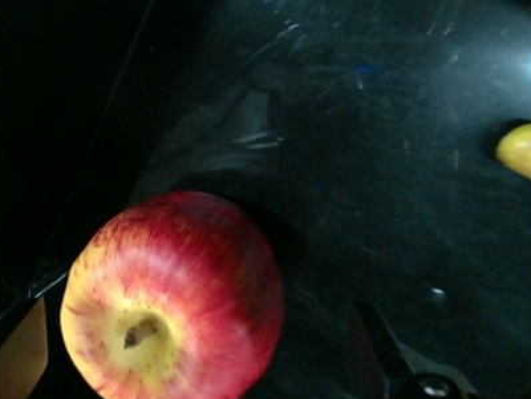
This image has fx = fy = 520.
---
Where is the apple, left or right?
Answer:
left
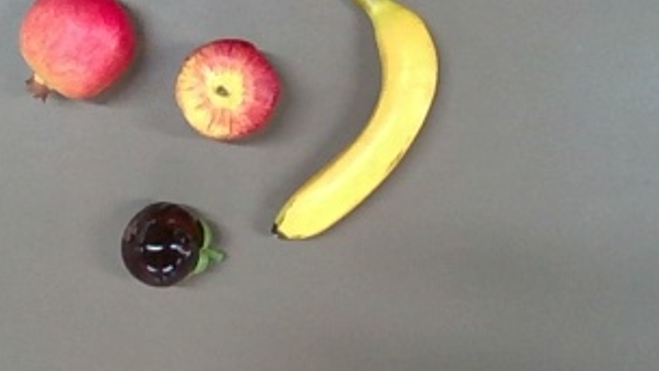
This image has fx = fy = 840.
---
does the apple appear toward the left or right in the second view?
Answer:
left
